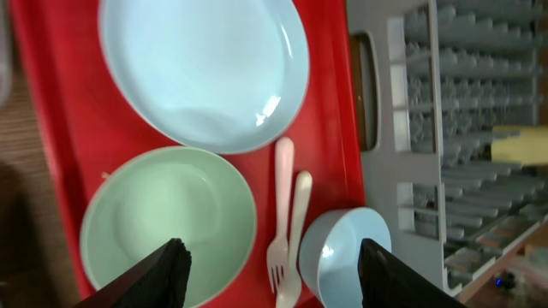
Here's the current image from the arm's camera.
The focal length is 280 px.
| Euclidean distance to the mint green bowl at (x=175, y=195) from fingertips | 0.164 meters |
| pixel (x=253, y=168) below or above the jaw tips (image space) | above |
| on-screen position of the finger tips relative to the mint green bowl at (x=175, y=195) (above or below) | below |
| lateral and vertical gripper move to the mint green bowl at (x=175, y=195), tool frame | 0.083 meters to the left and 0.063 meters down |
